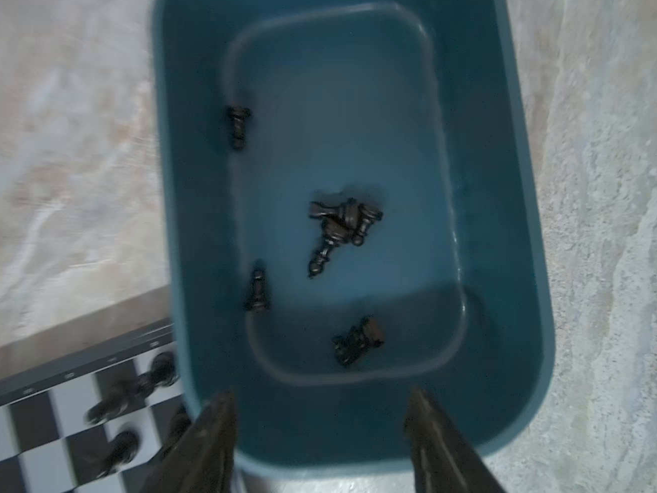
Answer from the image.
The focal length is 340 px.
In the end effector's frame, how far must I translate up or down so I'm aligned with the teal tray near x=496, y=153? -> Up 1.6 in.
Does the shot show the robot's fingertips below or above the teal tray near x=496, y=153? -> Below.
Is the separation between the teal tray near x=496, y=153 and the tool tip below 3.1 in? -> No.
